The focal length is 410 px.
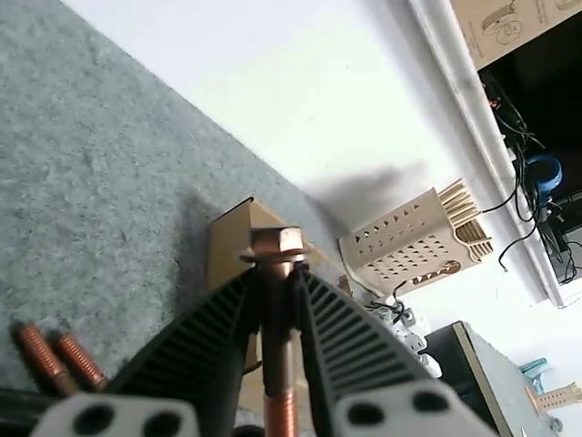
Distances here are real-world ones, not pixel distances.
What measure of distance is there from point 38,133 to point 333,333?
0.798ft

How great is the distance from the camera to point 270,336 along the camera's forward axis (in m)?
0.113

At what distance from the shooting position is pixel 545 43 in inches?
25.44

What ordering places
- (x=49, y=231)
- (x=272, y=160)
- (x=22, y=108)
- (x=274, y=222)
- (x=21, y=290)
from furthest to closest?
(x=272, y=160) > (x=274, y=222) > (x=22, y=108) > (x=49, y=231) > (x=21, y=290)

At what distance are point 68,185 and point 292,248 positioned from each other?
19.8 cm

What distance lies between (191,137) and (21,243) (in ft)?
0.724

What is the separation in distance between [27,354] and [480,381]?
47.61 inches

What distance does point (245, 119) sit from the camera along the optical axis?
48.1cm

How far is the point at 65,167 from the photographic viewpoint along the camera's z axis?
0.256 meters

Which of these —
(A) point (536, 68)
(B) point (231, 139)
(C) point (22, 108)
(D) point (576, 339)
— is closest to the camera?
(C) point (22, 108)

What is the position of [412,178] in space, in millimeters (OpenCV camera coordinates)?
(189, -62, 639)

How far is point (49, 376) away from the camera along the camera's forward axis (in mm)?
182

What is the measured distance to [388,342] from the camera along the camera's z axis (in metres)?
0.088

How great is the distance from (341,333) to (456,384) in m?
1.261

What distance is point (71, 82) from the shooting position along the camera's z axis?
301mm

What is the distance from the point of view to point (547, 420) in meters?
1.630

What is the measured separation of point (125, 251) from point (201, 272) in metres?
0.067

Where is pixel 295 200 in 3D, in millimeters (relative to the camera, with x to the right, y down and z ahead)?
(5, -25, 555)

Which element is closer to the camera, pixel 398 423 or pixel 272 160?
pixel 398 423

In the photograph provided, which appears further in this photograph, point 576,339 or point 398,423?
point 576,339

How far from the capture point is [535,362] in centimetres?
169.1

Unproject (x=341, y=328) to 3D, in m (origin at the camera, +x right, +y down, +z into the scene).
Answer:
(0.011, 0.025, 0.094)
